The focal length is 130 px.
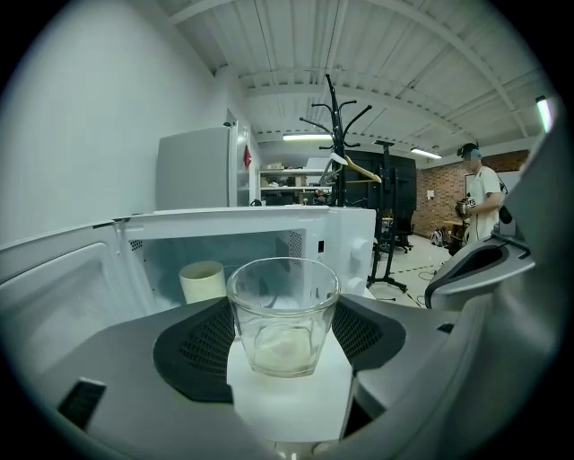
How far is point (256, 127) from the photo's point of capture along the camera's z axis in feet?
8.904

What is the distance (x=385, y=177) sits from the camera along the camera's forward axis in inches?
49.72

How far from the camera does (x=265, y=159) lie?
3.408 meters

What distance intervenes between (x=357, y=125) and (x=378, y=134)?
762 millimetres

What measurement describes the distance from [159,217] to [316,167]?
3.665 metres

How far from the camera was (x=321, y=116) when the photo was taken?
2.279 m

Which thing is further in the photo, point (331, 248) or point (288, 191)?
point (288, 191)

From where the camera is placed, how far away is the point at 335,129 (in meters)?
0.601

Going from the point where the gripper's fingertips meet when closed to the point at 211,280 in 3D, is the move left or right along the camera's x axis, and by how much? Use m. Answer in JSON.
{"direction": "left", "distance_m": 0.132}

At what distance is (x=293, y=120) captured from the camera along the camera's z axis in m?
2.515

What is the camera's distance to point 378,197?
1.368 metres

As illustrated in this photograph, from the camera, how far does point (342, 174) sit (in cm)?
62.6

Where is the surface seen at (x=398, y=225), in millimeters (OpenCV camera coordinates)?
(2813, -19, 2694)

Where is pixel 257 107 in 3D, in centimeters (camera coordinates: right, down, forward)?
(-46.1, -220.5, 201.9)

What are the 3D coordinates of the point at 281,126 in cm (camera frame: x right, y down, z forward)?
(-3.4, -232.1, 273.5)

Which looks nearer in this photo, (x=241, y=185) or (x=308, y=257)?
(x=308, y=257)

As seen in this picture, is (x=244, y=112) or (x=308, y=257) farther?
(x=244, y=112)

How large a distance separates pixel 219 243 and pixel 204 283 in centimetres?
21.7

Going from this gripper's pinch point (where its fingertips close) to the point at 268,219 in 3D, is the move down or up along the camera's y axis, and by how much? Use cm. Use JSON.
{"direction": "up", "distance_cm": 6.2}

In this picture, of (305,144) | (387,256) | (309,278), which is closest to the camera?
(309,278)

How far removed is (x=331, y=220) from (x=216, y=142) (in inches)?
30.03

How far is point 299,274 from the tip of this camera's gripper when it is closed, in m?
0.018

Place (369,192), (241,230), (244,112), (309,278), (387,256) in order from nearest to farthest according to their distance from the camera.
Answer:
(309,278) → (241,230) → (369,192) → (244,112) → (387,256)

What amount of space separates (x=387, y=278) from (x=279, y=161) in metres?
3.396

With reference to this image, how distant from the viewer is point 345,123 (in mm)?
2468

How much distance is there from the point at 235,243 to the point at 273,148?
3.589m

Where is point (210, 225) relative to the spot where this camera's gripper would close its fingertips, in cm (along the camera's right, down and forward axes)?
(-10.4, -5.4, 5.7)
